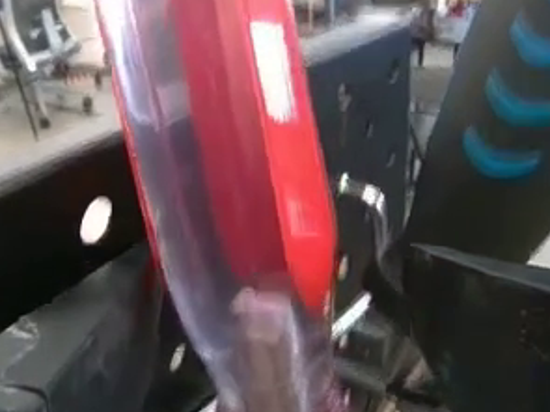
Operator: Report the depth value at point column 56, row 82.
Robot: 3478mm.
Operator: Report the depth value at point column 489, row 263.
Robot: 93mm.
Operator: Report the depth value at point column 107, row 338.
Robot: 75mm.
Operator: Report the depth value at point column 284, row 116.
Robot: 81mm.
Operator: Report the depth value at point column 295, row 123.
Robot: 82mm.
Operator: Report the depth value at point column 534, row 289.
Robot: 77mm.
